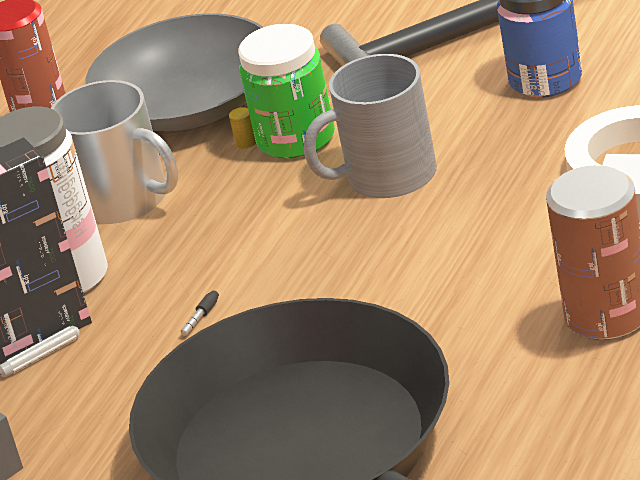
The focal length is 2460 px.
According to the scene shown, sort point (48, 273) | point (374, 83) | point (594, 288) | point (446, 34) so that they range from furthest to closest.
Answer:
point (446, 34) → point (374, 83) → point (48, 273) → point (594, 288)

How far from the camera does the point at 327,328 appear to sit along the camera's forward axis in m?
1.899

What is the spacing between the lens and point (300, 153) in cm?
213.9

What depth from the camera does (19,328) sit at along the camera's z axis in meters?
1.970

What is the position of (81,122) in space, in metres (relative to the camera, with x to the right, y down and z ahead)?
(-0.208, -0.103, 2.142)

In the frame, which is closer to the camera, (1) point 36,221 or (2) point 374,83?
(1) point 36,221

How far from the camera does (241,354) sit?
6.239 feet

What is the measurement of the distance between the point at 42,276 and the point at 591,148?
1.544ft

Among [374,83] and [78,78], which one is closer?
[374,83]

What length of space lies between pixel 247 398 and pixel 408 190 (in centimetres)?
28.2

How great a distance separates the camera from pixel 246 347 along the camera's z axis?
1.902 m

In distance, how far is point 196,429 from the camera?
186.3cm

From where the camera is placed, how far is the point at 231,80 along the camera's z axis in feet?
7.434

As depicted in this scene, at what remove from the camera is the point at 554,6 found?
6.905ft

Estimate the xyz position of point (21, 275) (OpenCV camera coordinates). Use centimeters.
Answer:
(-23.7, 2.8, 194.8)

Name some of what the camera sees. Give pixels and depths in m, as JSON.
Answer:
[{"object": "hammer", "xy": [412, 34], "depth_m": 2.238}, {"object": "plug", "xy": [201, 311], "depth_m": 1.978}]

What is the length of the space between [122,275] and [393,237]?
22.9 centimetres

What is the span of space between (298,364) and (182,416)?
0.103 meters
